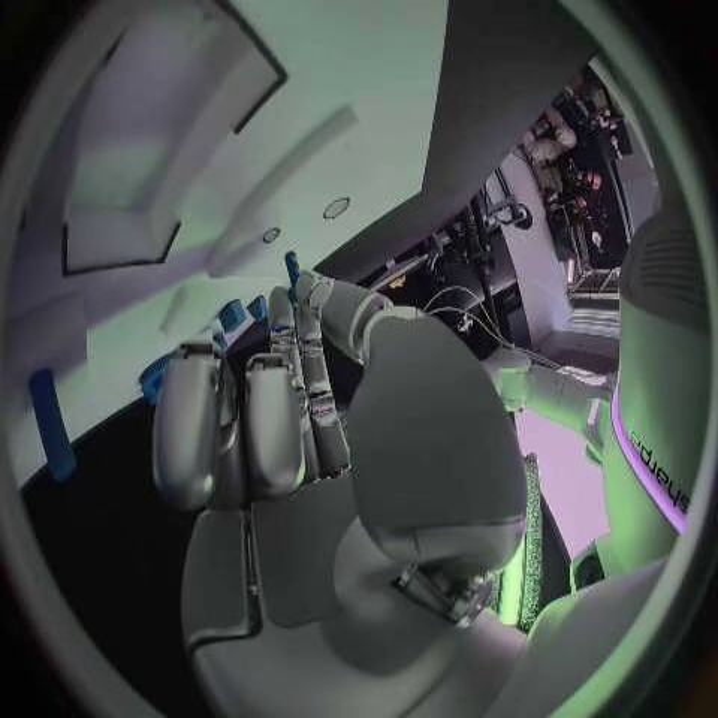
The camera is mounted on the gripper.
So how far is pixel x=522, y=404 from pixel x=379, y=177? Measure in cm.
Somewhere around 50.3cm.
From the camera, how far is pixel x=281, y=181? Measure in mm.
Somewhere near 80mm.
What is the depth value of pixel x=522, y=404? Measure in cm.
37.9cm or so.
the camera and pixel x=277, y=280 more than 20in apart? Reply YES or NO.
NO
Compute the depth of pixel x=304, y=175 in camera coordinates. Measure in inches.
About 3.3in from the camera.
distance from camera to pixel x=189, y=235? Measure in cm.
I'd estimate 7.2cm.
